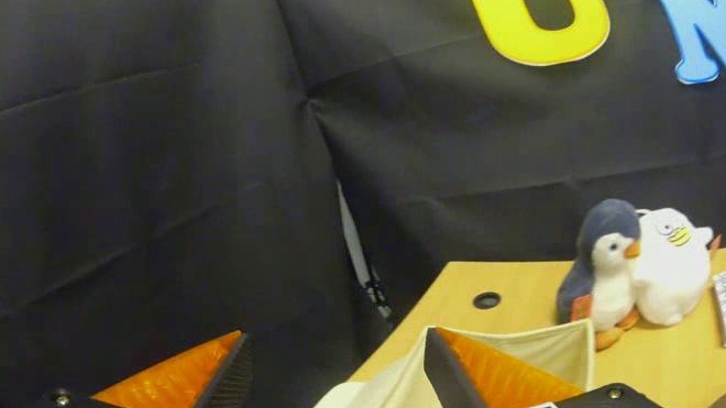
Do you think pixel (x=201, y=238) or the grey penguin is closer to the camera? -> the grey penguin
Work out how far pixel (x=415, y=22) is from the camera's viewpoint. Answer in metres. Round it. -> around 0.75 metres
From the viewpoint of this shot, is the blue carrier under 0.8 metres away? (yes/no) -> no blue carrier in this image
What's the camera depth reading for pixel (x=616, y=152)? Answer in metres. Round it. -> around 0.62 metres
